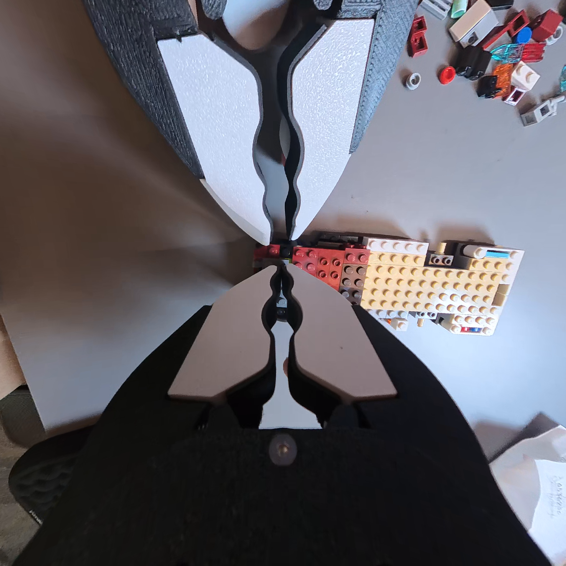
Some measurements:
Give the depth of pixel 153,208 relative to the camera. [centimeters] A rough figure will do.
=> 16 centimeters
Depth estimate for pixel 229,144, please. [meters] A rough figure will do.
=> 0.09 meters
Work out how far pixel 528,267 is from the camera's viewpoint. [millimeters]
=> 182 millimeters
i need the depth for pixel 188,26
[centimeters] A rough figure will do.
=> 7 centimeters
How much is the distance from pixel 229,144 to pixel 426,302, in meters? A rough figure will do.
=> 0.16 meters
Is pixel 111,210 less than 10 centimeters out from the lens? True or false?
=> false
